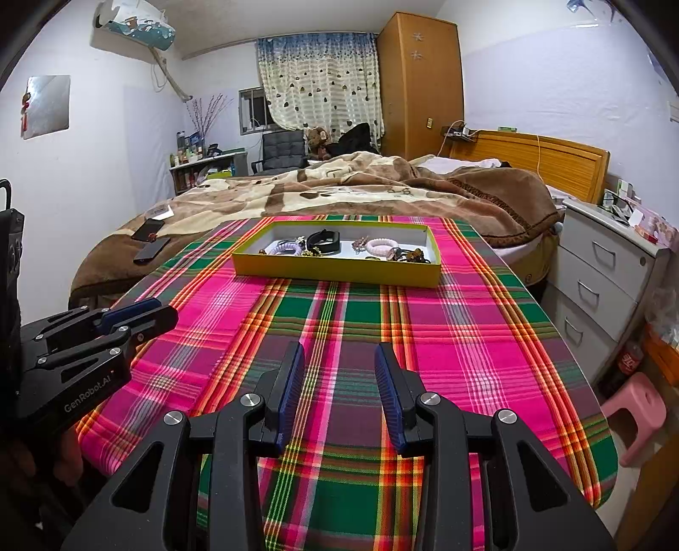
The z-distance from the camera to the spot at column 180, row 396 is 18 centimetres.
Measured from the camera, the spot at column 308, row 191 is 108 centimetres away.
The camera sees the spot at column 349, row 140 at a depth of 241 centimetres.
The spot at column 144, row 148 is at a depth of 158 centimetres.
Measured from the camera, the spot at column 255, row 103 is 226 centimetres away.
The spot at column 189, row 357 lies at roughly 22 centimetres from the camera.
The spot at column 141, row 176 is at a depth of 160 centimetres.
distance from the spot at column 144, row 148 to the spot at column 189, row 357 is roughly 241 centimetres
